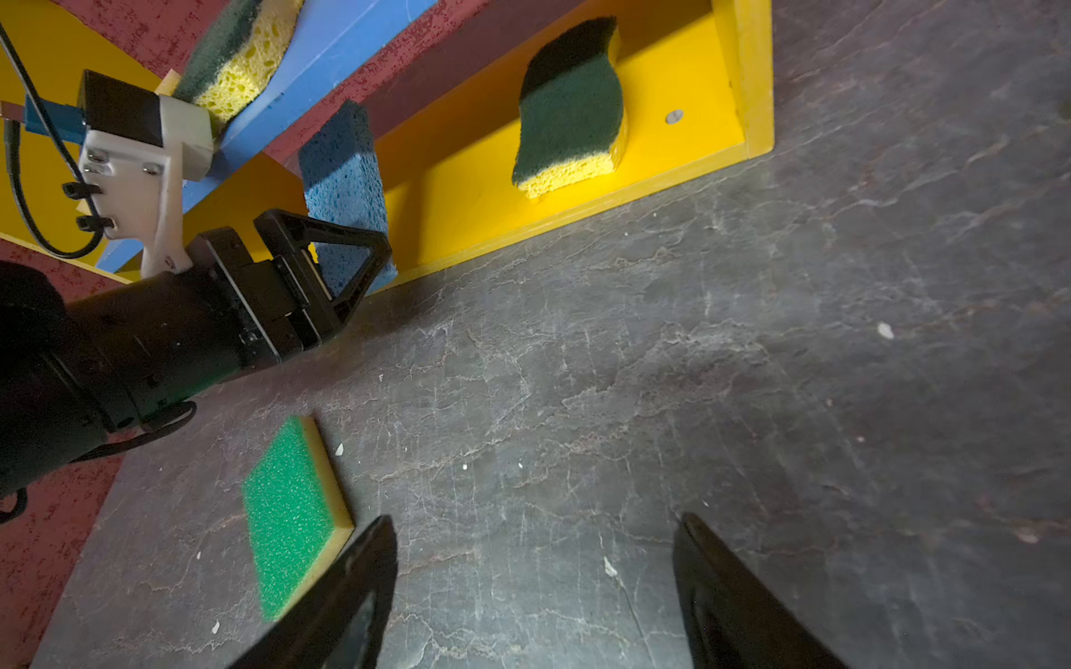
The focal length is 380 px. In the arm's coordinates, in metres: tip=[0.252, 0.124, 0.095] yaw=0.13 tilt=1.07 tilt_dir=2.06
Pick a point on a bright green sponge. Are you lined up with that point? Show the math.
Bright green sponge: at (290, 516)
Going straight down, the gripper lands at: (638, 545)
Error right in the picture ≈ -0.231 m
Error up in the picture ≈ 0.014 m
Picture right, in the arm's axes = (cos(yaw), sin(yaw)) = (cos(0.13), sin(0.13)) = (0.992, 0.130)
Picture up, in the arm's axes = (-sin(yaw), cos(yaw)) = (-0.130, 0.992)
Move = error right · picture right + error up · picture up = -0.231 · (0.992, 0.130) + 0.014 · (-0.130, 0.992) = (-0.231, -0.016) m
Target = tip + move = (0.252, 0.124) + (-0.231, -0.016) = (0.021, 0.108) m
Length of the move = √((-0.231)² + (-0.016)²) = 0.232 m
Lined up (within 0.02 m)? 0.232 ≥ 0.02, so no
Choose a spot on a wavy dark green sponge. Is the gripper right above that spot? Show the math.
Wavy dark green sponge: at (570, 110)
Going straight down, the gripper lands at: (638, 545)
Error right in the picture ≈ 0.001 m
Error up in the picture ≈ 0.217 m
Picture right, in the arm's axes = (cos(yaw), sin(yaw)) = (cos(0.13), sin(0.13)) = (0.992, 0.130)
Picture up, in the arm's axes = (-sin(yaw), cos(yaw)) = (-0.130, 0.992)
Move = error right · picture right + error up · picture up = 0.001 · (0.992, 0.130) + 0.217 · (-0.130, 0.992) = (-0.027, 0.215) m
Target = tip + move = (0.252, 0.124) + (-0.027, 0.215) = (0.225, 0.339) m
Length of the move = √((-0.027)² + 0.215²) = 0.217 m
Lined up (within 0.02 m)? 0.217 ≥ 0.02, so no
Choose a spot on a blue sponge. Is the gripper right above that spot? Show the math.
Blue sponge: at (342, 191)
Going straight down, the gripper lands at: (638, 545)
Error right in the picture ≈ -0.160 m
Error up in the picture ≈ 0.205 m
Picture right, in the arm's axes = (cos(yaw), sin(yaw)) = (cos(0.13), sin(0.13)) = (0.992, 0.130)
Picture up, in the arm's axes = (-sin(yaw), cos(yaw)) = (-0.130, 0.992)
Move = error right · picture right + error up · picture up = -0.160 · (0.992, 0.130) + 0.205 · (-0.130, 0.992) = (-0.185, 0.183) m
Target = tip + move = (0.252, 0.124) + (-0.185, 0.183) = (0.067, 0.307) m
Length of the move = √((-0.185)² + 0.183²) = 0.260 m
Lined up (within 0.02 m)? 0.260 ≥ 0.02, so no
